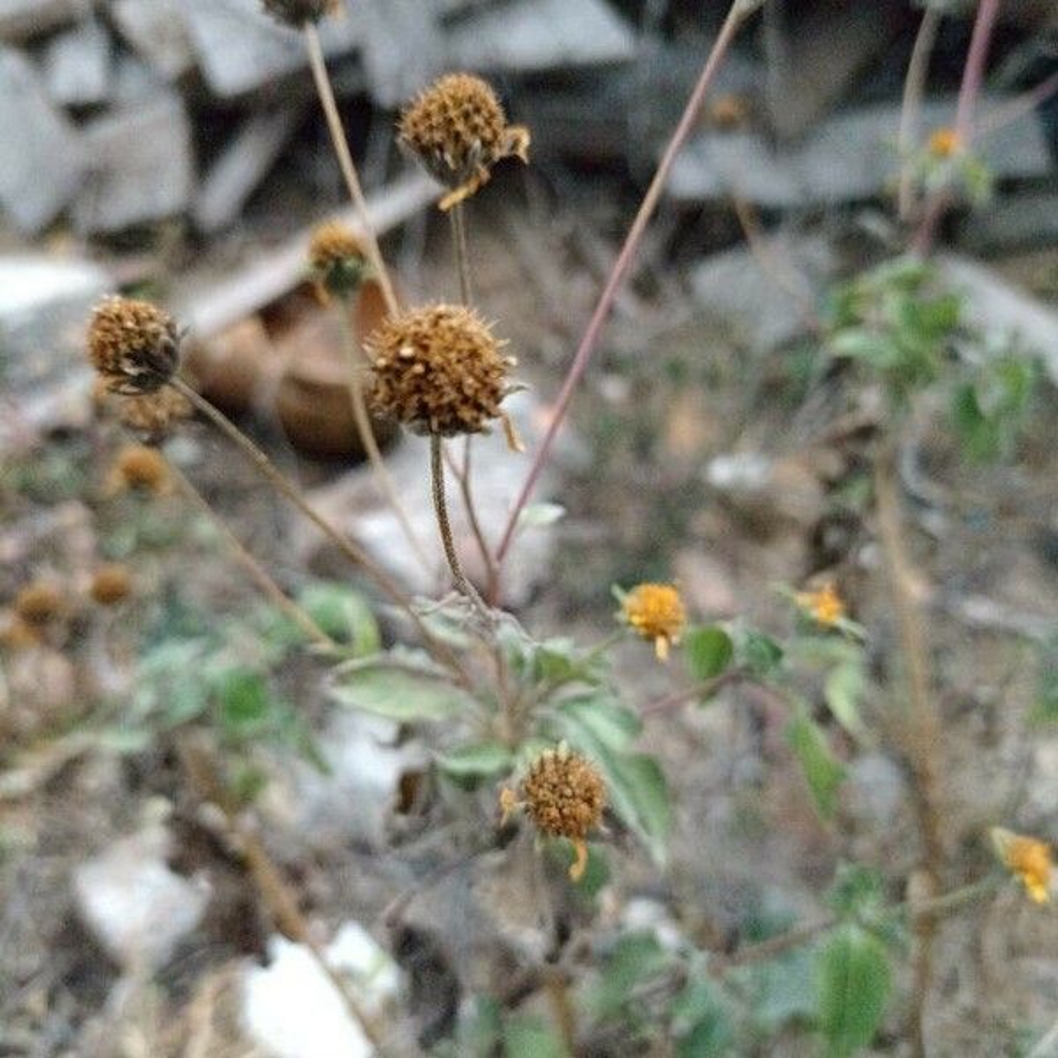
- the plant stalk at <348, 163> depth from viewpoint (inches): 10.5
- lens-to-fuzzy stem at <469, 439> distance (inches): 9.7
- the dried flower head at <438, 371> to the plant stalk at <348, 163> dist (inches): 2.2
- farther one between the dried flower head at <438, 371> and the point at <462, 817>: point at <462, 817>
